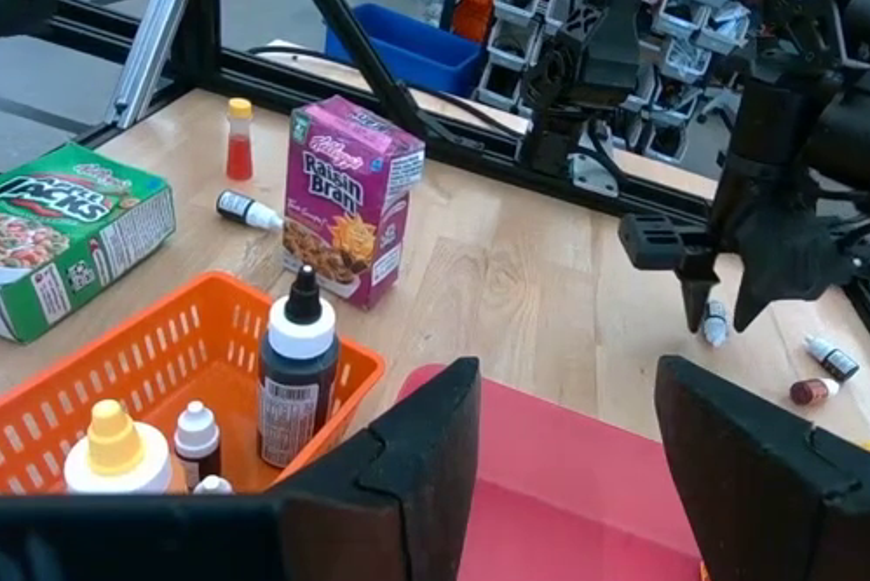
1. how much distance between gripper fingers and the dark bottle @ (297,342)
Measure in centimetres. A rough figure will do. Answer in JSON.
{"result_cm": 16}
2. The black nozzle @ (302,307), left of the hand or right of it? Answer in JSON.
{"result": "left"}
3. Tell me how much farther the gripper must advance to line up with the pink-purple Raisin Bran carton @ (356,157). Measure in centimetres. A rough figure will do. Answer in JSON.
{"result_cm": 24}
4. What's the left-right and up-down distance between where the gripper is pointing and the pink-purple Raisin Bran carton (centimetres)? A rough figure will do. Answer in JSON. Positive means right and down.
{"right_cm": -10, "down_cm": -1}
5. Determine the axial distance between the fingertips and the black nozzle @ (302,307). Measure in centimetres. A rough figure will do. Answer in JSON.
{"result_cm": 12}
